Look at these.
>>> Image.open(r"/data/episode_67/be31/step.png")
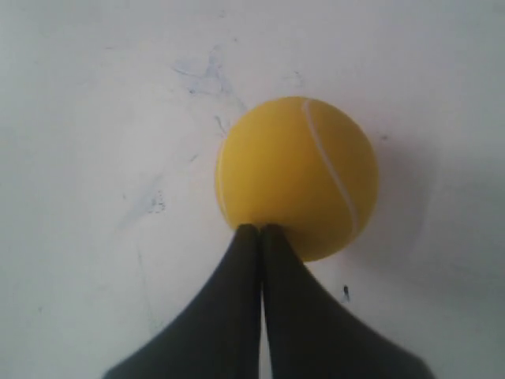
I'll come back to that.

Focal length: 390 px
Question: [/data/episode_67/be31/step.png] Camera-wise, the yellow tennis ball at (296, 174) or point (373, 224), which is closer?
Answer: The yellow tennis ball at (296, 174) is closer.

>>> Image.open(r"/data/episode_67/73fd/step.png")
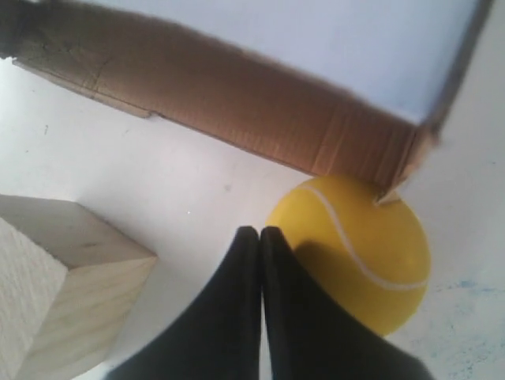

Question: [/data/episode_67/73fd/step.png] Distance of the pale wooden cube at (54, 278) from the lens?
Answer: Its depth is about 14.1 centimeters.

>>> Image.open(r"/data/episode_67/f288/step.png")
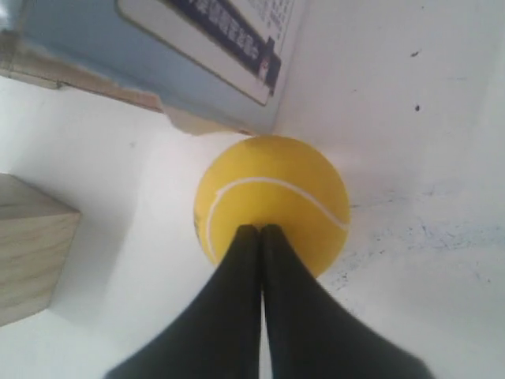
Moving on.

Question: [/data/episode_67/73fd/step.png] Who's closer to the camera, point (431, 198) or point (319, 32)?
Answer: point (431, 198)

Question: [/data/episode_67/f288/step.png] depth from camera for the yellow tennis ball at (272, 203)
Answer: 12.3 centimeters, roughly.

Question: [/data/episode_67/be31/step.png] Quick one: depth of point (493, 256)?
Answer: Looks like 14.6 centimeters.

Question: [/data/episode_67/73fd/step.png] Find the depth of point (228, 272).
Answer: Estimated at 9.2 centimeters.

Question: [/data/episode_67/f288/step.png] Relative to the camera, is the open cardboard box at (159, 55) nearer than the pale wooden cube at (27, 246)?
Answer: Yes.

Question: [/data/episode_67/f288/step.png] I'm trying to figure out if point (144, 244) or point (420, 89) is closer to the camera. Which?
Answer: Point (420, 89) is closest.

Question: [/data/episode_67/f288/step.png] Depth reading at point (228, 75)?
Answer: Depth: 12.2 centimeters.

